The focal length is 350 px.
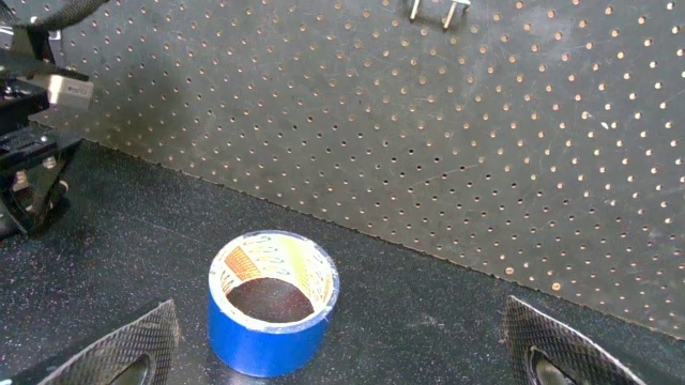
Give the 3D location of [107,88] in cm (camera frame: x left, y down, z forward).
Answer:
(24.7, -11.4, 36.9)

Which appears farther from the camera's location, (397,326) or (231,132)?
(231,132)

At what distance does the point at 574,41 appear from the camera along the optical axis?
0.899 feet

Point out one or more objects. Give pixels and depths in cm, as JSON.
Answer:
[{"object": "blue tape roll", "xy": [274, 299], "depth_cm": 28.4}]

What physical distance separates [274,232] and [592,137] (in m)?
0.283

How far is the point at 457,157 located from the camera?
0.329 meters

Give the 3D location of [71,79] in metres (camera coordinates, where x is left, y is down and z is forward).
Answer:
(0.221, -0.096, 0.285)

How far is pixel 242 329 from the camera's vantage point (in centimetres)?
20.6

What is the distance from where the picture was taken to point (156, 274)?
0.276m

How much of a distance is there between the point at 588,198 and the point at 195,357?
355mm

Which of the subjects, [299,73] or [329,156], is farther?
[329,156]

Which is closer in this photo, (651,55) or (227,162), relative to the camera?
(651,55)

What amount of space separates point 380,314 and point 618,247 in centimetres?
24.6

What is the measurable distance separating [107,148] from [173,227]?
160 millimetres

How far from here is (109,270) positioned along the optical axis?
26.8 cm

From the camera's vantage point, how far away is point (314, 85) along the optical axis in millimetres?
327

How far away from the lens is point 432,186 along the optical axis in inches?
13.59

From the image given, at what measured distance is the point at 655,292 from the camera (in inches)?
13.82
